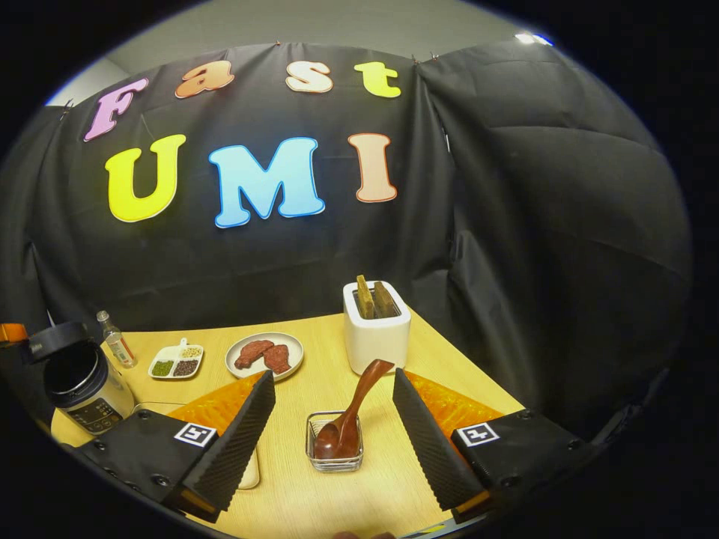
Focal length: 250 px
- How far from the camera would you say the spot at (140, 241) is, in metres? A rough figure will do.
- around 0.52 metres
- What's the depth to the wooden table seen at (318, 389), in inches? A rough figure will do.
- around 17 inches
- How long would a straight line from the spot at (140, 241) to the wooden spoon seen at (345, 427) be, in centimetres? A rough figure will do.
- around 81 centimetres
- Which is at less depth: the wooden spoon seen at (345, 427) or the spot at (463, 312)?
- the wooden spoon seen at (345, 427)
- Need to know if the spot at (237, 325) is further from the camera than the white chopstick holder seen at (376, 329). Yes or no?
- yes
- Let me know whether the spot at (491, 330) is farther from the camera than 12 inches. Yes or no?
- yes
